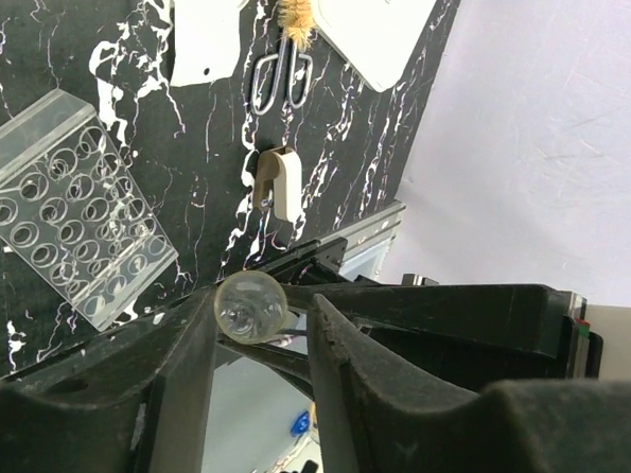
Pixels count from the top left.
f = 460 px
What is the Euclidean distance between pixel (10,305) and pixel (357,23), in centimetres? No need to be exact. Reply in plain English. distance from pixel (10,305) to pixel (357,23) is roughly 36 centimetres
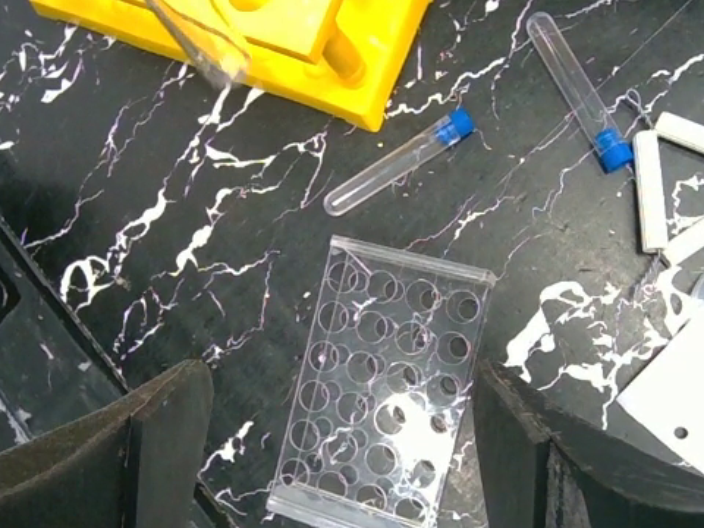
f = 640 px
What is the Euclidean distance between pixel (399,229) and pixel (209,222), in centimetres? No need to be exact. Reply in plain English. distance from pixel (399,229) to pixel (209,222) is roughly 11 centimetres
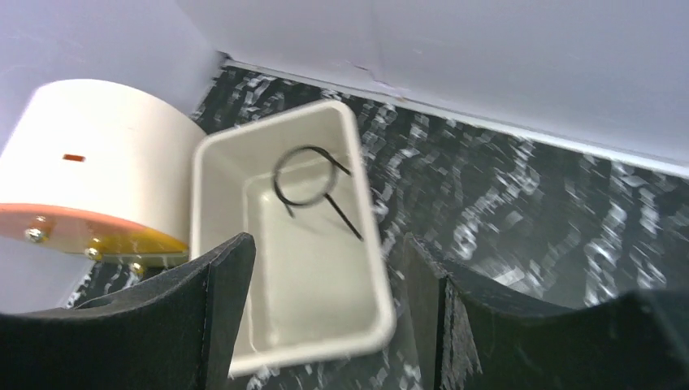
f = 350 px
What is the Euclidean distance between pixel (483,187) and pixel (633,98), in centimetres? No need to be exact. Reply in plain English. distance from pixel (483,187) to pixel (633,98) is roughly 20 centimetres
